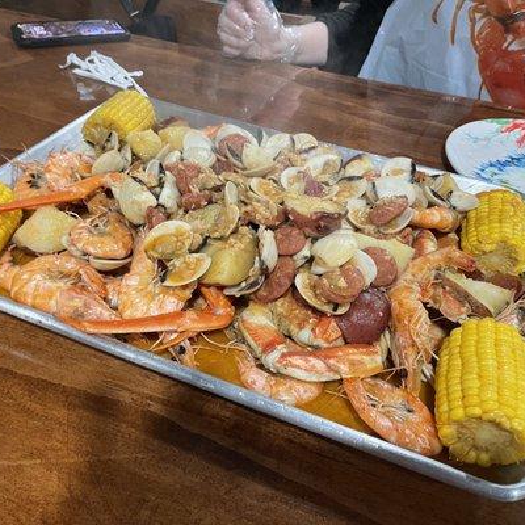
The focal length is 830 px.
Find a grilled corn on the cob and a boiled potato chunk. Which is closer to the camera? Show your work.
Grilled corn on the cob: pixel (486, 394), depth ≈ 47.9 cm
Boiled potato chunk: pixel (45, 230), depth ≈ 58.7 cm
Comparison: 47.9 < 58.7
Closer to the camera: grilled corn on the cob
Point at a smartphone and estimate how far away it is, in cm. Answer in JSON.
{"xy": [68, 32], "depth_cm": 91.0}
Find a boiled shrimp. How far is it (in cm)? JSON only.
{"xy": [415, 313], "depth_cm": 53.4}
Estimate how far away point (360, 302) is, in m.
0.543
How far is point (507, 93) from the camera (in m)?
0.896
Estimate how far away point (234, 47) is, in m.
0.895
